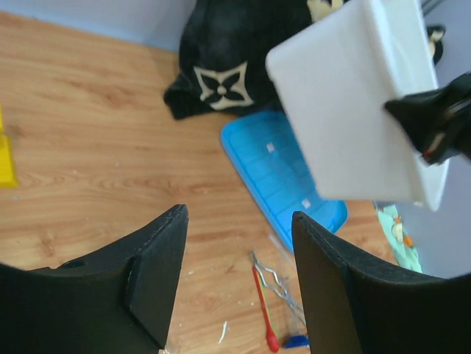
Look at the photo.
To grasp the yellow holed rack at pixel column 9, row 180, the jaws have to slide left.
